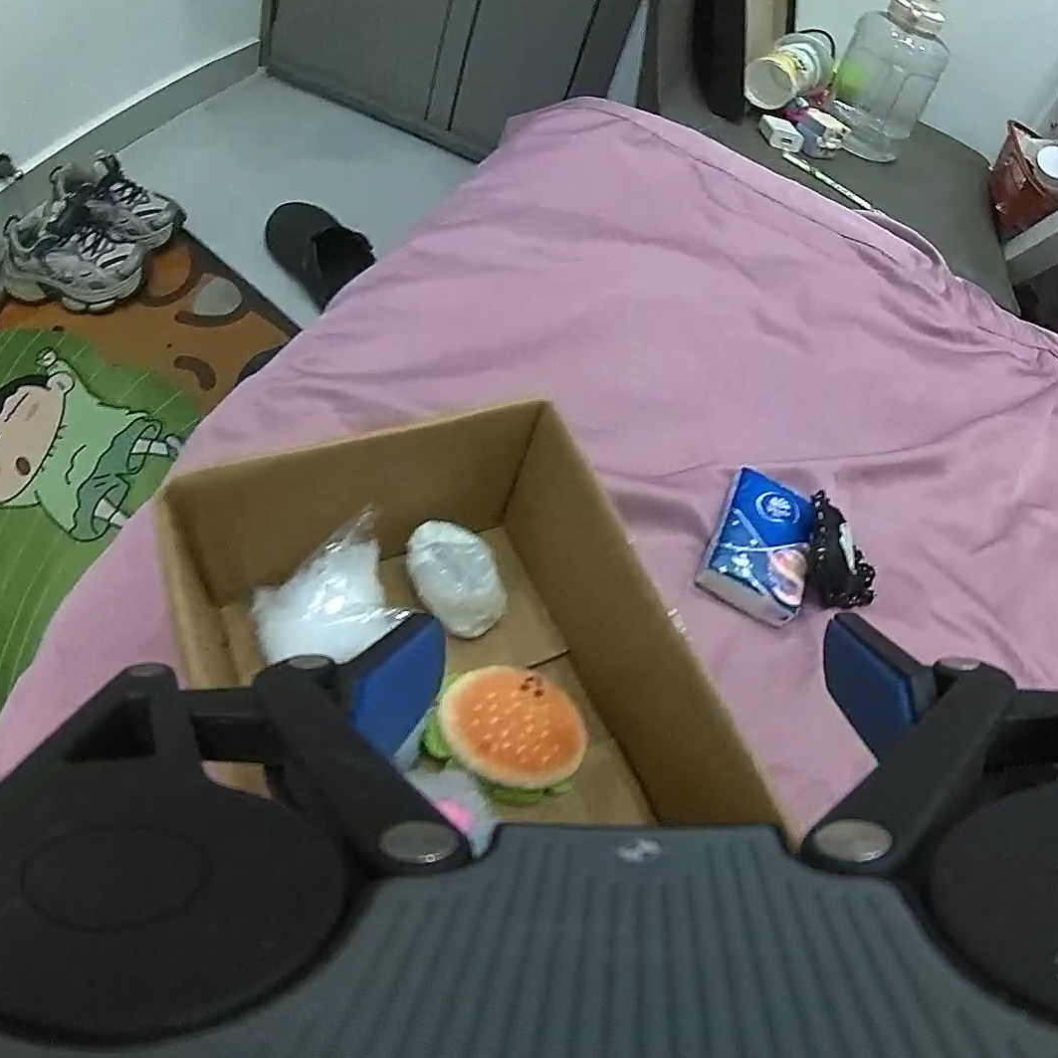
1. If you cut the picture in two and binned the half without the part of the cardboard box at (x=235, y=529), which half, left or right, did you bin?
right
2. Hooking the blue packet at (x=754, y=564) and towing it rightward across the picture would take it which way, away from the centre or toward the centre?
away from the centre
